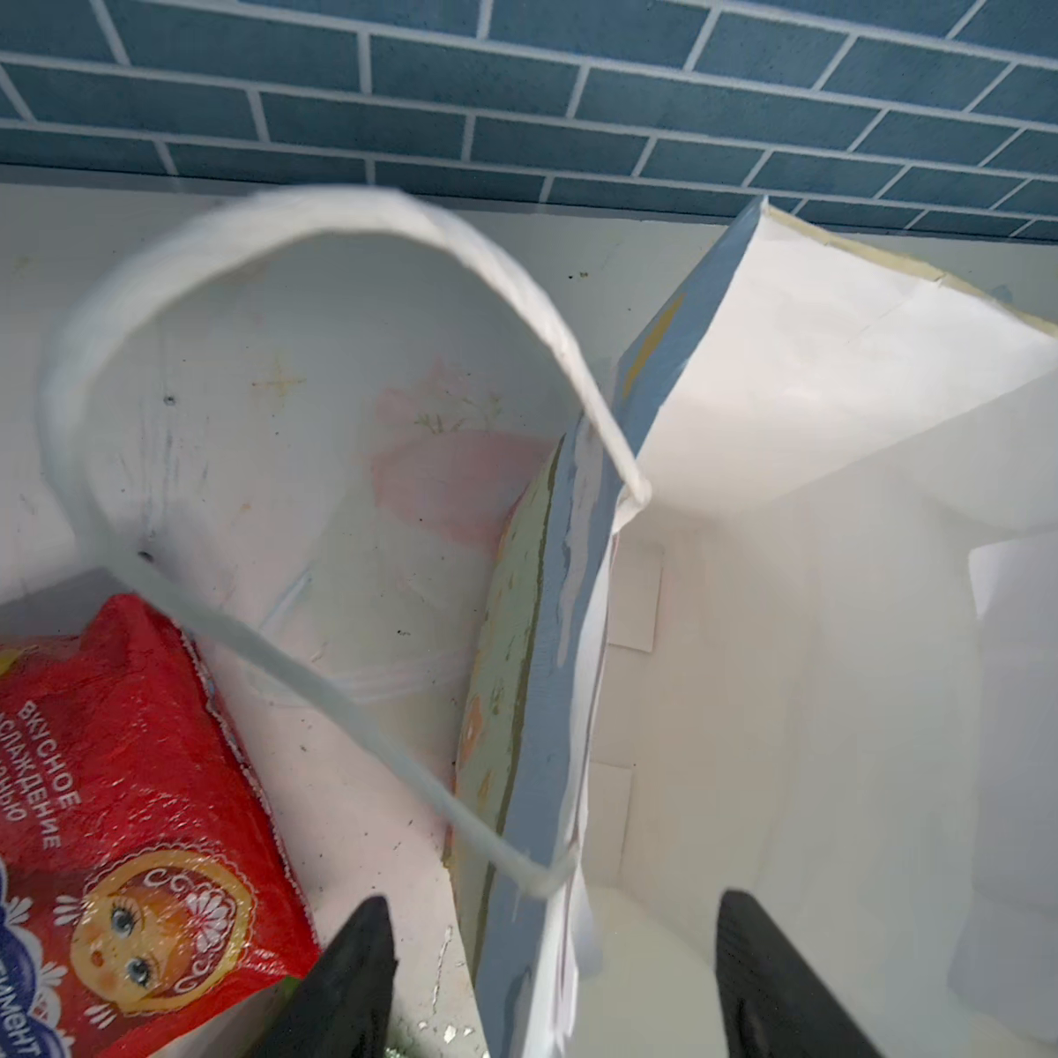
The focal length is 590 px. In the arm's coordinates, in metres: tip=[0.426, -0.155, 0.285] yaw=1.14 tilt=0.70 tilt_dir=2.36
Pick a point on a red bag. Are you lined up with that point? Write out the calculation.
Red bag: pixel (13, 875)
Spot straight below the gripper: (429, 744)
Gap right in the picture ≈ -0.174 m
Gap up in the picture ≈ -0.039 m
Picture right, in the arm's axes = (cos(yaw), sin(yaw)) = (cos(1.14), sin(1.14)) = (0.418, 0.909)
Picture up, in the arm's axes = (-sin(yaw), cos(yaw)) = (-0.909, 0.418)
Move = gap right × picture right + gap up × picture up = -0.174 × (0.418, 0.909) + (-0.039) × (-0.909, 0.418) = (-0.037, -0.174) m
New position = tip + move = (0.426, -0.155) + (-0.037, -0.174) = (0.389, -0.329) m
Length of the move = √((-0.037)² + (-0.174)²) = 0.178 m
Lined up (within 0.02 m)? 0.178 ≥ 0.02, so no
